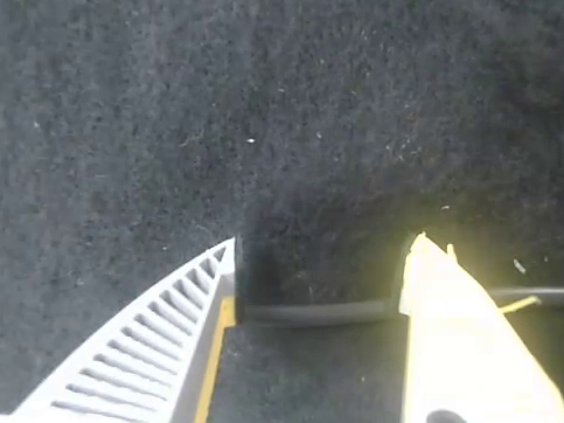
the point at (444, 325) depth from viewpoint: 0.090 m
camera depth of the point at (425, 33): 0.117 m
line length the point at (528, 166) to the point at (426, 143): 0.023 m
the point at (505, 214) / the point at (40, 327) distance: 0.116 m
